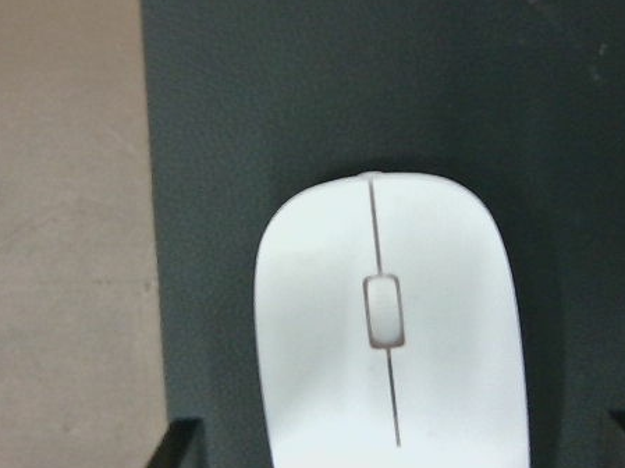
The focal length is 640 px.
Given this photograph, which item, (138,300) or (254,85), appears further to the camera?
(138,300)

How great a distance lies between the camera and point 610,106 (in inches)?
5.46

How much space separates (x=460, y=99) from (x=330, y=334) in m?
0.059

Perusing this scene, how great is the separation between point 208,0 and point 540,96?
77mm

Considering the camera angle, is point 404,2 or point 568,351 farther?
point 568,351

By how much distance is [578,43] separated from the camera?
0.135 m

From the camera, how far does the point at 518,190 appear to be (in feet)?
0.482

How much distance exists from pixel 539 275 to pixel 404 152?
1.76 inches

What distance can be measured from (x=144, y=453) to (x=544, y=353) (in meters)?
0.109

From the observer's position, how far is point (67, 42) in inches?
5.73

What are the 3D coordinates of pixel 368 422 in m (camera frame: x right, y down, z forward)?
(0.012, 0.040, 0.141)

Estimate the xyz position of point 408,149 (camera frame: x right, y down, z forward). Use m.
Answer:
(0.022, -0.019, 0.146)

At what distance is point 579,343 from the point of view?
15.8 cm

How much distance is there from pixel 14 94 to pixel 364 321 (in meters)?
0.095

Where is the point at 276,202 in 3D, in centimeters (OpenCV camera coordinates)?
(-0.9, -0.7, 15.3)

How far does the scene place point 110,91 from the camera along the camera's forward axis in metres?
0.148

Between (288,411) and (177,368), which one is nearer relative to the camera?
(288,411)

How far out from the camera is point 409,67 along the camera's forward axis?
0.459ft

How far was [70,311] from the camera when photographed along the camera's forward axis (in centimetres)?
16.8

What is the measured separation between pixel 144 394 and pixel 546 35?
5.23 inches

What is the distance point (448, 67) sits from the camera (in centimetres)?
13.9
